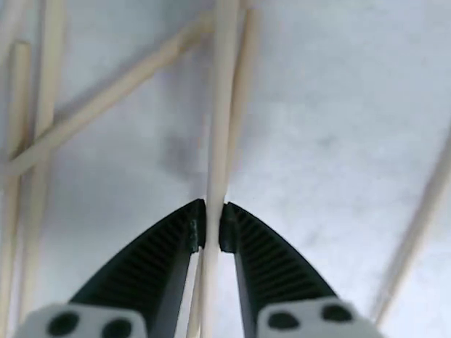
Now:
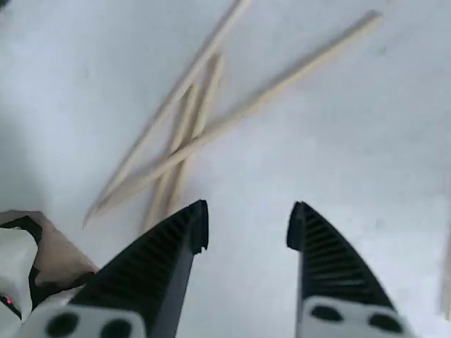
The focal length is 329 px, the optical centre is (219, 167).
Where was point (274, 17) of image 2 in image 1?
out of view
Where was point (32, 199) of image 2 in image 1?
out of view
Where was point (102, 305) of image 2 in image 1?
on the gripper
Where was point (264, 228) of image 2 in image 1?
hidden
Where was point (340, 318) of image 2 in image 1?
on the gripper
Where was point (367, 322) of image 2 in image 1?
on the gripper
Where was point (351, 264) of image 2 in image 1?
on the gripper
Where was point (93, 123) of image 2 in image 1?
out of view
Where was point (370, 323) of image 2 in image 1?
on the gripper
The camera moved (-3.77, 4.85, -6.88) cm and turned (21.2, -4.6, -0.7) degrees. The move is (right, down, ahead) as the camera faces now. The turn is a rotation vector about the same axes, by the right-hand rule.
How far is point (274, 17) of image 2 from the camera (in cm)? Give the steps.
In image 1: out of view, so can't triangulate
Depth by eye ≈ 18.5 cm
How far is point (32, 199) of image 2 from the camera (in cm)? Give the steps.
In image 1: out of view, so can't triangulate
Depth by eye ≈ 21.2 cm
